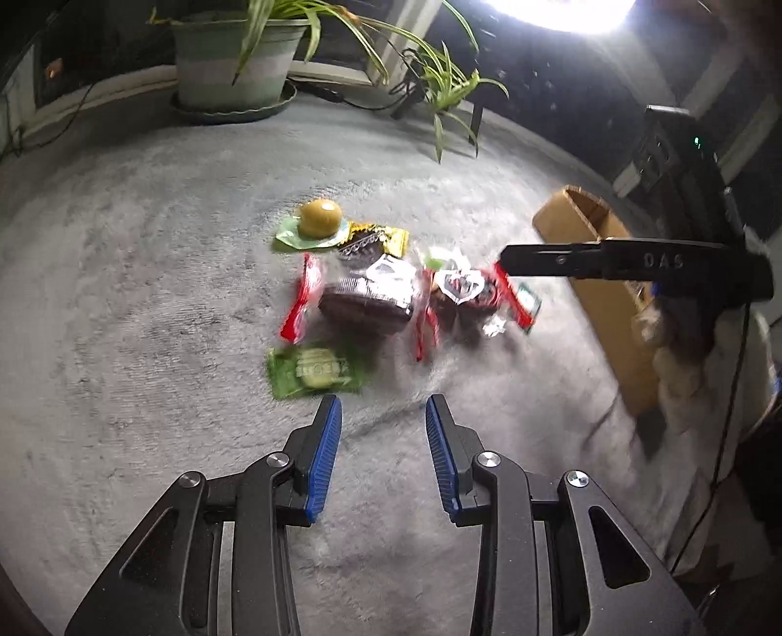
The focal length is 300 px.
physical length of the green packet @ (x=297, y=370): 50 mm.
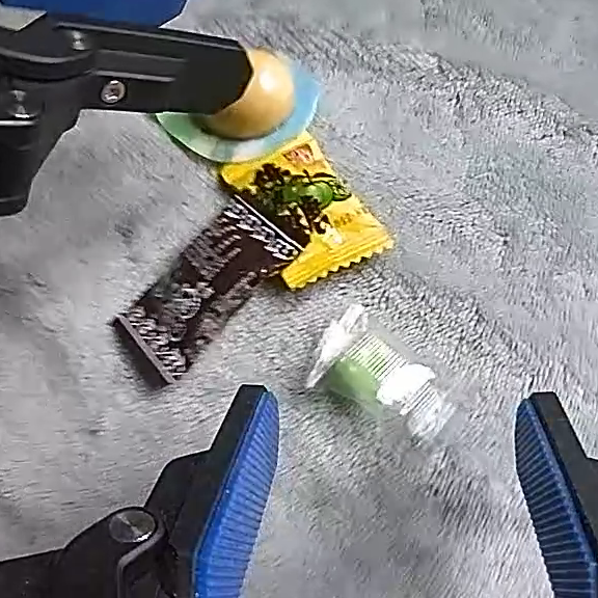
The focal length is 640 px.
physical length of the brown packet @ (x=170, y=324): 48 mm.
